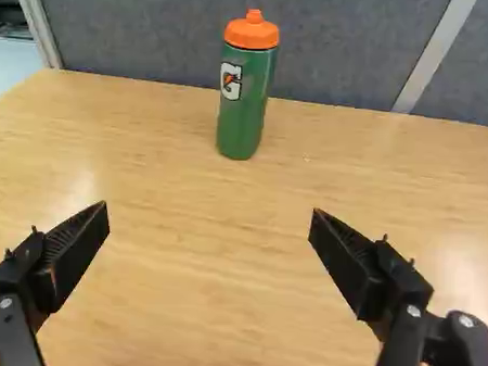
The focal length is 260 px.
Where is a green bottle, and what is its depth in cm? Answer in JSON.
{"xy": [249, 50], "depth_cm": 31.3}
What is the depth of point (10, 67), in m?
2.102
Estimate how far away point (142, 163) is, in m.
0.421
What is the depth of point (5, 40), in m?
2.529
